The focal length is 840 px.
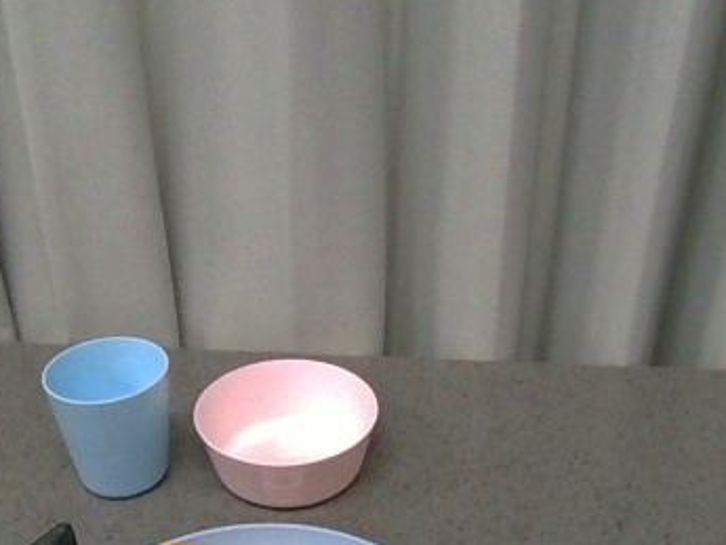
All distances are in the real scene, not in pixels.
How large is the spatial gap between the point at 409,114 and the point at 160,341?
0.901 feet

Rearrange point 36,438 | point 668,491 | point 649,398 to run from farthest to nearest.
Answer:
point 649,398
point 36,438
point 668,491

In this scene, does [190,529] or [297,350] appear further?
[297,350]

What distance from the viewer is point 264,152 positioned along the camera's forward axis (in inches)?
24.30

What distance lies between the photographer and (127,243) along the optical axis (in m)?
0.651

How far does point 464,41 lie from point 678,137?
168mm

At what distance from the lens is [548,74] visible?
62.0 centimetres

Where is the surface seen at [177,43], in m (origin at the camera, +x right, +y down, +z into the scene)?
(-0.131, -0.161, 0.608)

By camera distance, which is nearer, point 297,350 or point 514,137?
point 514,137

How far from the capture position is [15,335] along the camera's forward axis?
2.358 ft

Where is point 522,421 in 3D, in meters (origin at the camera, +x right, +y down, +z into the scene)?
(0.115, 0.108, 0.602)

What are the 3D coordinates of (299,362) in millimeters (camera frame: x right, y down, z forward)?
(-45, 64, 589)

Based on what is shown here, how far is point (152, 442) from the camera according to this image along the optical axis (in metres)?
0.512

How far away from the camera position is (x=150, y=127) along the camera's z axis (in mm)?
628

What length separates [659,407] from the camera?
62.1 cm

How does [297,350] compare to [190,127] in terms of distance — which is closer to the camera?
[190,127]

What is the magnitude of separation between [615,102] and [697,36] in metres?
0.068

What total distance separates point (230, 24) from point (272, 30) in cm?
3.2

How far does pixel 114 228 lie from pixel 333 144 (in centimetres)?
18.1

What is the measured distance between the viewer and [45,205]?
0.635 m

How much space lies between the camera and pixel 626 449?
573 mm

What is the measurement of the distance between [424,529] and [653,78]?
345 millimetres

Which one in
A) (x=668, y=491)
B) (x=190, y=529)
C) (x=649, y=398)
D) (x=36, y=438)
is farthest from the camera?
(x=649, y=398)
